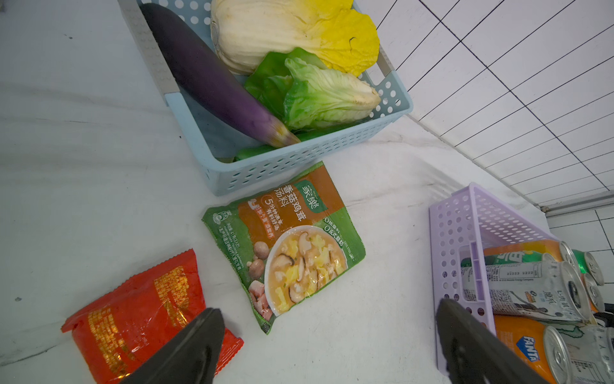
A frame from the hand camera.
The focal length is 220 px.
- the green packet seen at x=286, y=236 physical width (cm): 14.3
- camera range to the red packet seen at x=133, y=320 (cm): 14.6
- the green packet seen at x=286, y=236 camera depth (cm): 23.3
